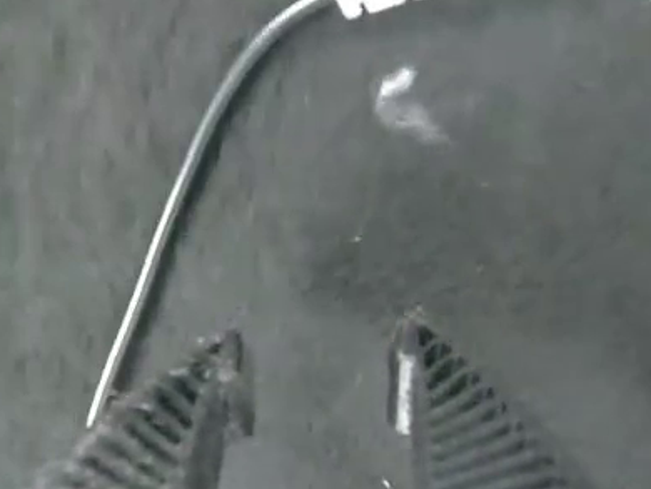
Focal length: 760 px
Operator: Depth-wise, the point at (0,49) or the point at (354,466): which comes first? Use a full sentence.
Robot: Measured from the camera, the closer of the point at (0,49) and the point at (354,466) is the point at (0,49).
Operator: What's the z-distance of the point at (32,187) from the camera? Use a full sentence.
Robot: From the lens, the point at (32,187) is about 13.0 cm away.
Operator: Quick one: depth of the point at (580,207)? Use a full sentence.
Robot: The depth of the point at (580,207) is 13.5 cm.
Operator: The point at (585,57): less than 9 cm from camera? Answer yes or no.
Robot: no
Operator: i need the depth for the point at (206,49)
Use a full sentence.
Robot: The camera sees the point at (206,49) at a depth of 12.5 cm.
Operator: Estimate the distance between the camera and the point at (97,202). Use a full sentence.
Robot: In this image, the depth of the point at (97,202) is roughly 13.1 cm.
